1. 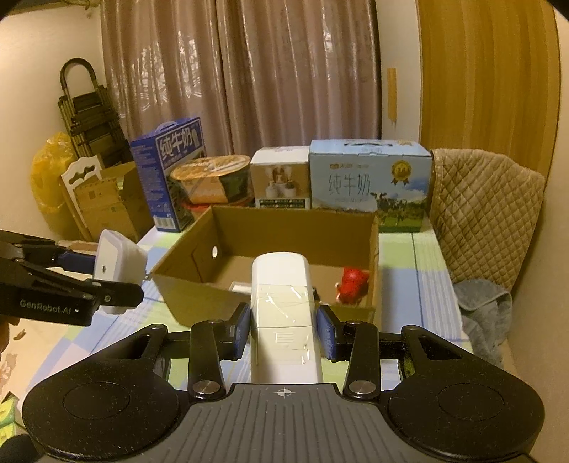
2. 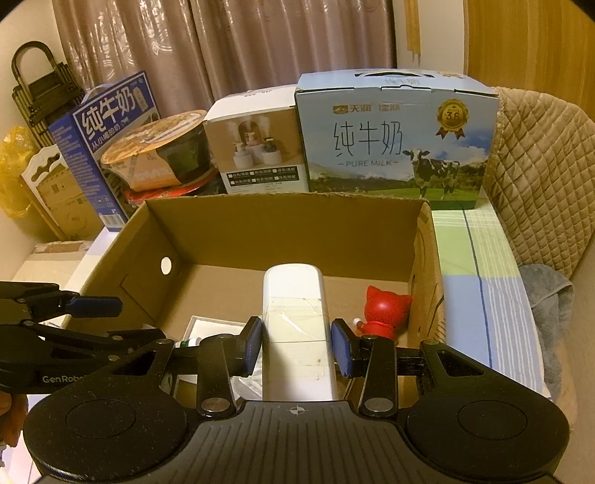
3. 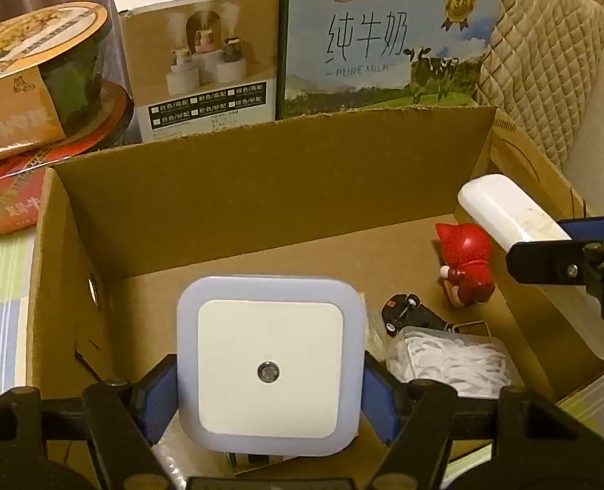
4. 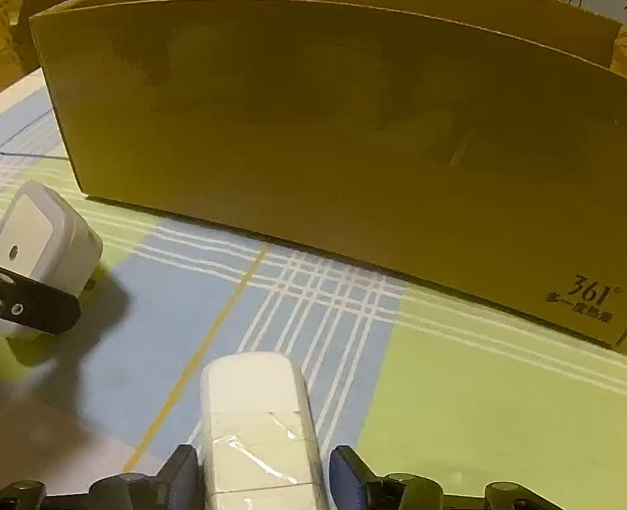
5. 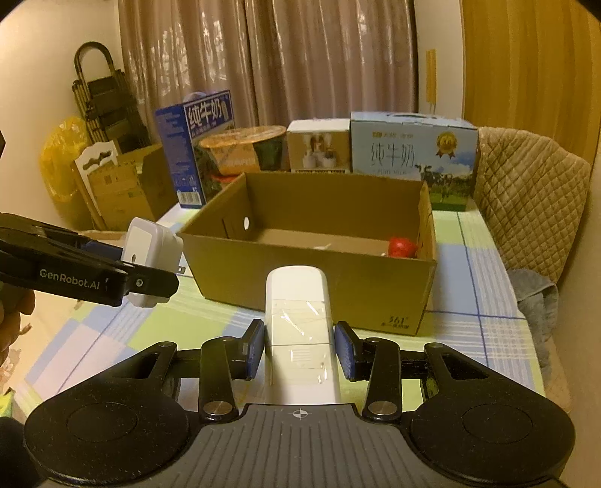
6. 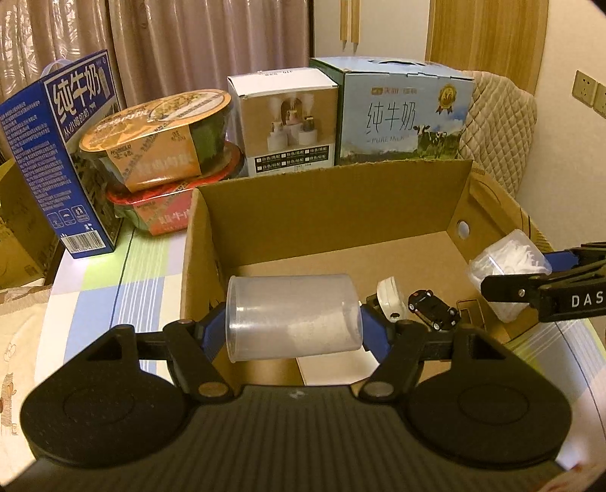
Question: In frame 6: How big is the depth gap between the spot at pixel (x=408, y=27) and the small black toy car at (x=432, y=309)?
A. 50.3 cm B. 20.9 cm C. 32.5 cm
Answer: B

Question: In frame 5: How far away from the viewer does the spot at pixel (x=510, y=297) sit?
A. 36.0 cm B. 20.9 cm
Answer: A

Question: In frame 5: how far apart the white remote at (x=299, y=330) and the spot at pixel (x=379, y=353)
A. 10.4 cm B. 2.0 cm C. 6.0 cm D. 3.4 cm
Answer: C

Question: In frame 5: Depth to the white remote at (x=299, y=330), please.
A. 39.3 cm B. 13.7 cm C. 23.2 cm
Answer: B

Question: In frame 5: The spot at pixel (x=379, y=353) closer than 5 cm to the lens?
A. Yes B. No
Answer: B

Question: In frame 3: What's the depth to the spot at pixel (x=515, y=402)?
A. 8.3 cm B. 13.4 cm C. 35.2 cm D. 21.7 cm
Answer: A

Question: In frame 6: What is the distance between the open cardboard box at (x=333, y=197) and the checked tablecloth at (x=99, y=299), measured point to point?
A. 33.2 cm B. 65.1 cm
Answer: A

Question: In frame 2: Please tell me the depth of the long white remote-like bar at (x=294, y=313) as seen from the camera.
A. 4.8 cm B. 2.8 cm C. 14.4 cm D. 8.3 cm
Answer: C

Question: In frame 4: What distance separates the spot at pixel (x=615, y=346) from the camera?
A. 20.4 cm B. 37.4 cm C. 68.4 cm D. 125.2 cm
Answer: A

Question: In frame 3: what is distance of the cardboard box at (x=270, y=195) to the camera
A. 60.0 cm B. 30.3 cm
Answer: B

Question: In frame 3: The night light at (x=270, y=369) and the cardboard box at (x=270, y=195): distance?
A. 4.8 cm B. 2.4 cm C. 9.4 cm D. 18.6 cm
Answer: D

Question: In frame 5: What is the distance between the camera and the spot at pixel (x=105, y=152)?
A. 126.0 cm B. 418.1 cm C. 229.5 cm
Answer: A

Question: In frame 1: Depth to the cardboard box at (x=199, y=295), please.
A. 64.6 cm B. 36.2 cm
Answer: B

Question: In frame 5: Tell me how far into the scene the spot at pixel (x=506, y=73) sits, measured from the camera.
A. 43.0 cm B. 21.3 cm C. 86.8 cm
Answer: A

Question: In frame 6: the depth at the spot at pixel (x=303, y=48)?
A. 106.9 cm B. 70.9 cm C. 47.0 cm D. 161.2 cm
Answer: A

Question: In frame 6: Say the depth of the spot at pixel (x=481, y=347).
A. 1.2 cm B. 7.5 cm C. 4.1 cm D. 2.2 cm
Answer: B

